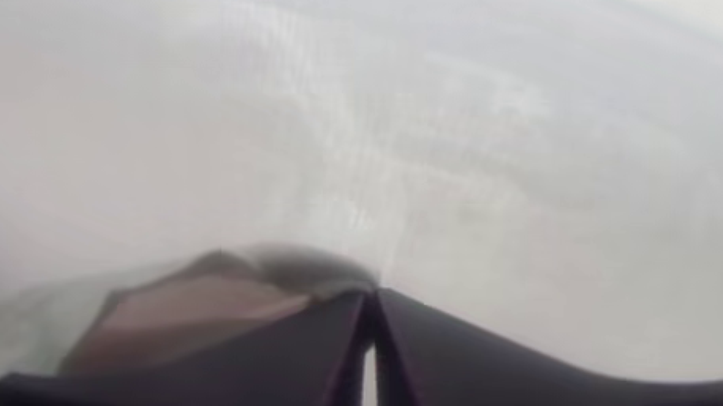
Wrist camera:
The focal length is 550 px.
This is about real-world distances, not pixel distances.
* **straight-line distance the point at [105, 109] to the point at [314, 125]:** 6.2 inches
* **the point at [690, 280] distance from viewpoint:** 12.7 inches
* **the point at [105, 109] depth (from camera):** 14.0 inches
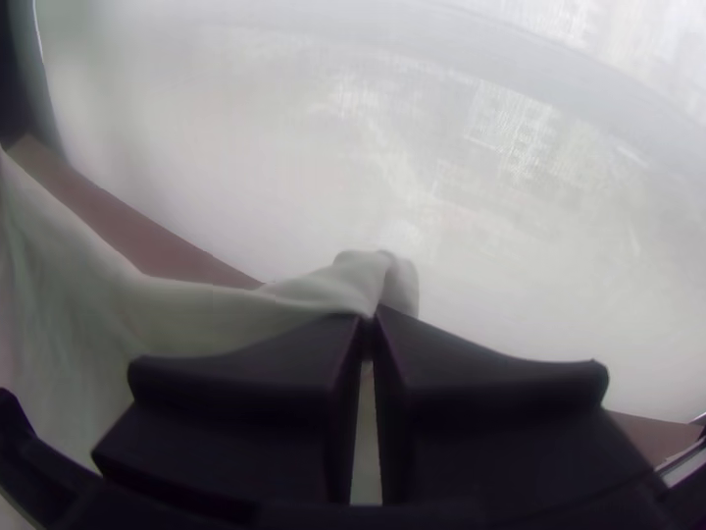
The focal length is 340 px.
* **straight-line distance the point at [310, 143] to the point at [141, 20]:** 14.9 inches
* **the point at [310, 143] distance from viewpoint:** 13.7 inches
* **the point at [141, 20] depth (from camera):** 13.5 inches
